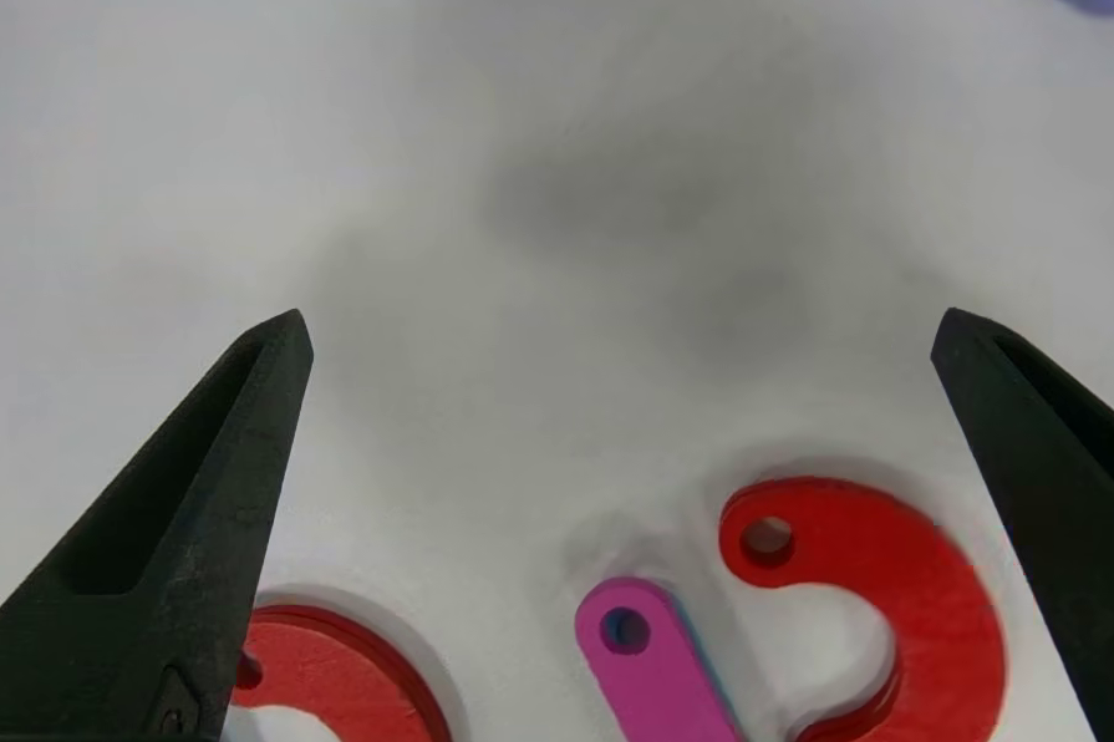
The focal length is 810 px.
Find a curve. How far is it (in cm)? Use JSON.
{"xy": [946, 643], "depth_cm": 14.4}
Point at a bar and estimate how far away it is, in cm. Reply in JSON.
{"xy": [662, 689], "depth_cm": 15.2}
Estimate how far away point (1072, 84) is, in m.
0.133
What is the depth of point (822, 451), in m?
0.151
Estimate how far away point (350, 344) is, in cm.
16.5
